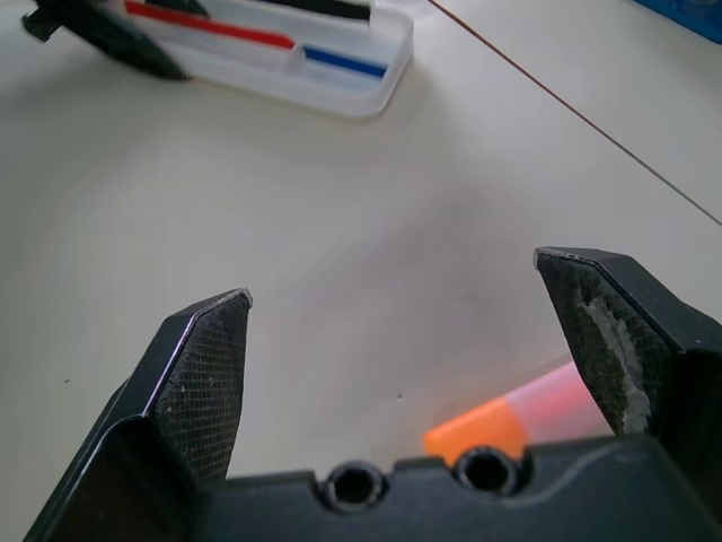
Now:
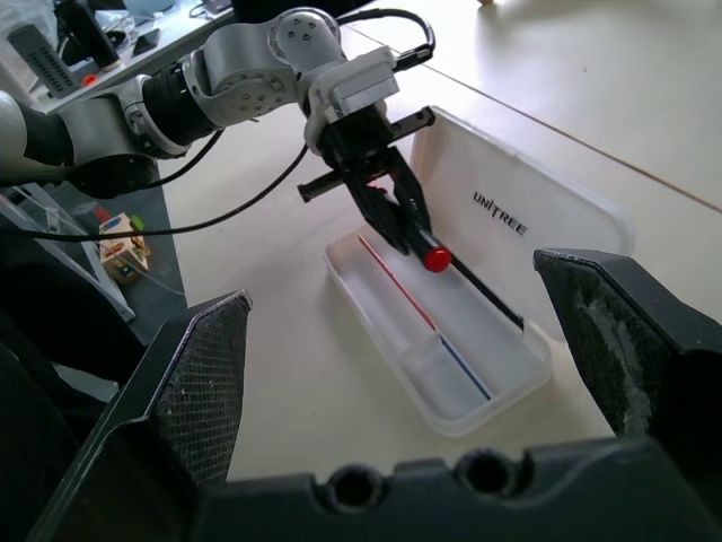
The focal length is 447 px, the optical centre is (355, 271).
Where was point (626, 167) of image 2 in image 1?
[445, 18]
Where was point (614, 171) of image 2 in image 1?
[431, 20]
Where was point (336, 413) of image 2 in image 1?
[21, 307]
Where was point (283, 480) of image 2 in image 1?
on the gripper
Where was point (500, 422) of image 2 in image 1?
hidden
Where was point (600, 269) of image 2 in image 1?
on the gripper
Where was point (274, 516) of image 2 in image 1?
on the gripper
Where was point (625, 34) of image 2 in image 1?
out of view
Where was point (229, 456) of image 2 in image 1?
on the gripper
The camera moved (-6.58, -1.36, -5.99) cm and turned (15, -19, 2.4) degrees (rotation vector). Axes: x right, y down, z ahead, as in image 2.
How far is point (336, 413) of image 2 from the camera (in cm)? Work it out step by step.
Same point in image 1: (21, 307)
Lens distortion: small
Without the rotation = (21, 307) rotated by (-15, 19, -2.4) degrees = (205, 425)
Shift in x = 205 - 336 = -131 px
Pixels from centre = 205 - 355 = -150 px
Depth = (focal length * move right - pixels from centre * move ahead) / shift = (447 * (-6.58) - (-150) * (-5.99)) / (-131) = (-2941.26 - 898.5) / (-131) = -3839.76 / (-131) = 29.3 cm
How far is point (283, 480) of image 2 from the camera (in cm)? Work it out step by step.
Same point in image 1: it moves with the camera, so can't triangulate
Estimated depth ~ 5.3 cm
